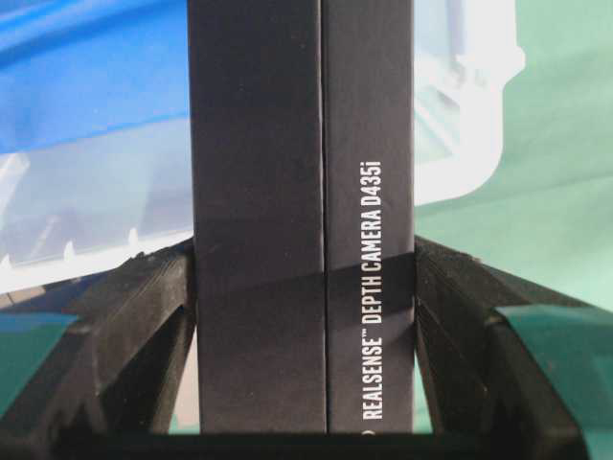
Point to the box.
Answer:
(302, 192)

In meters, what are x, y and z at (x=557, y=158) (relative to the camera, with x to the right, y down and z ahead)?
(0.202, -0.052, 0.470)

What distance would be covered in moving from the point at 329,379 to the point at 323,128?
0.196 ft

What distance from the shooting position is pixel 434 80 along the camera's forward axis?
327 millimetres

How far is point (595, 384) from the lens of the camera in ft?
0.28

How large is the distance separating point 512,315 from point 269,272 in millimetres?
61

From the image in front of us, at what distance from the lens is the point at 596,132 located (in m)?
0.46

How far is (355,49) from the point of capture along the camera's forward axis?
13.9cm

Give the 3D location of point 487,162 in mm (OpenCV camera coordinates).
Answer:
(91, -30, 290)

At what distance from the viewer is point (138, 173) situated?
347 millimetres

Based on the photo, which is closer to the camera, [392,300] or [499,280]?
[499,280]

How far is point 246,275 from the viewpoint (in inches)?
5.66

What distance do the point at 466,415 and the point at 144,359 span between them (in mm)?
68

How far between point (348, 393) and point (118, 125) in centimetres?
30.1

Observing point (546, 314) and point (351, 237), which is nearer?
point (546, 314)

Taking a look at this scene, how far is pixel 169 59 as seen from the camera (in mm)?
379

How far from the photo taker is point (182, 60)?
14.97 inches

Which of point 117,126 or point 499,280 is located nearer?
point 499,280
